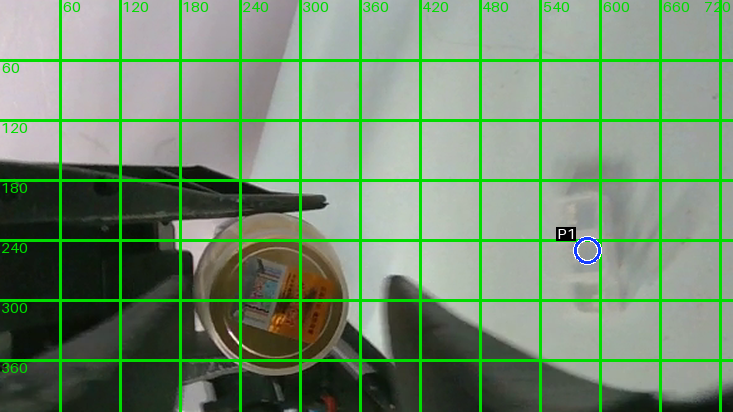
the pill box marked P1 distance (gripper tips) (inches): 12.5
